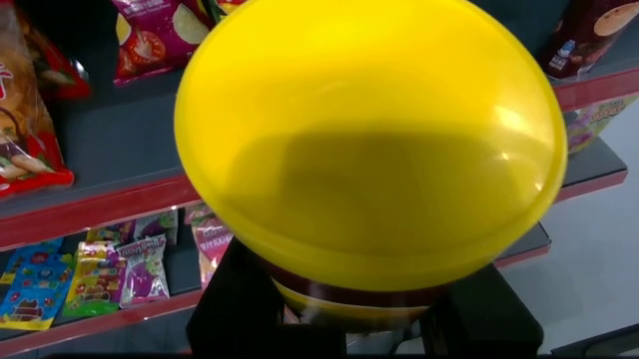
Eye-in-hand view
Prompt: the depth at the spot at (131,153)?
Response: approx. 38.9 cm

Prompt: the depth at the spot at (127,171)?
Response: approx. 37.5 cm

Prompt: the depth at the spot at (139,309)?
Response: approx. 69.9 cm

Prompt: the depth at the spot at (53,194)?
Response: approx. 36.3 cm

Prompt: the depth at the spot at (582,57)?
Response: approx. 40.8 cm

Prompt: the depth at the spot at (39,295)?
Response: approx. 69.5 cm

